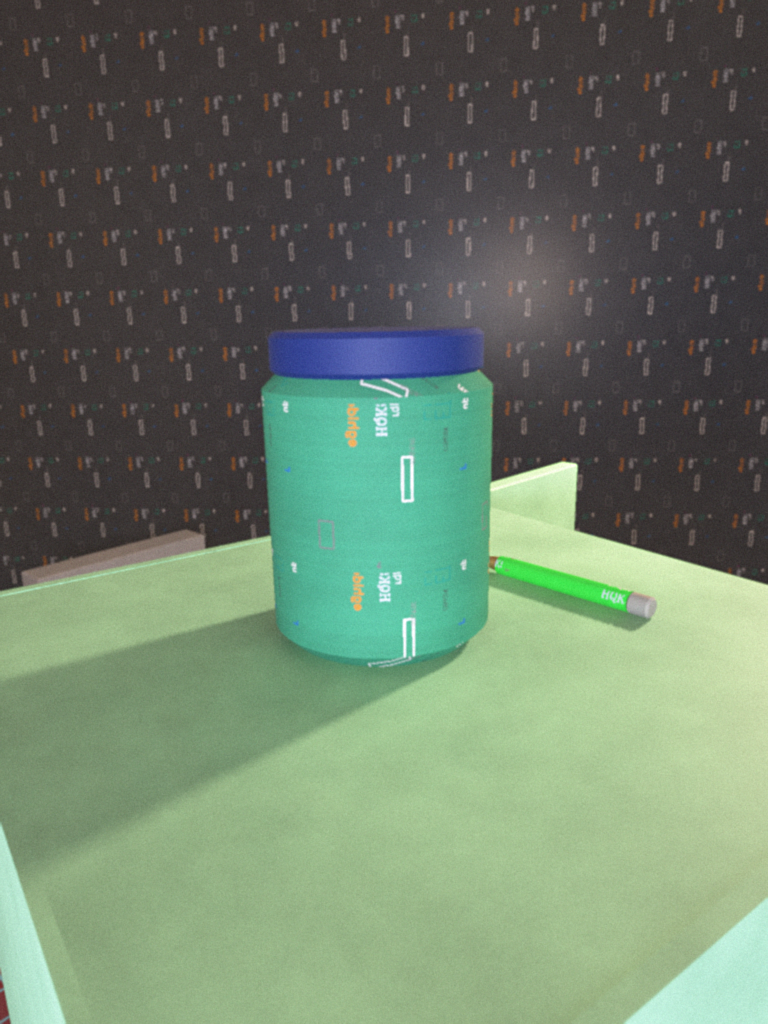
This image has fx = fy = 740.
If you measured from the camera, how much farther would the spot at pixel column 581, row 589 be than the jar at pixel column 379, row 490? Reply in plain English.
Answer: The spot at pixel column 581, row 589 sits deeper in the scene than the jar at pixel column 379, row 490, by 7.5 centimeters.
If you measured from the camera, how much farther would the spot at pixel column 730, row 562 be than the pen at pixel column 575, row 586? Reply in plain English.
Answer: The spot at pixel column 730, row 562 sits deeper in the scene than the pen at pixel column 575, row 586, by 236.8 centimeters.
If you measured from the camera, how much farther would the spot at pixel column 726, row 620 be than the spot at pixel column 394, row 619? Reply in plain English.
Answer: The spot at pixel column 726, row 620 sits deeper in the scene than the spot at pixel column 394, row 619, by 4.3 centimeters.
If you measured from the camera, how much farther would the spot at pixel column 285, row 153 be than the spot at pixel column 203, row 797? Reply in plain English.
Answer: The spot at pixel column 285, row 153 sits deeper in the scene than the spot at pixel column 203, row 797, by 229.3 centimeters.
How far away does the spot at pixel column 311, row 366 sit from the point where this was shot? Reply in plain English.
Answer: The spot at pixel column 311, row 366 sits 23.8 centimeters from the camera.
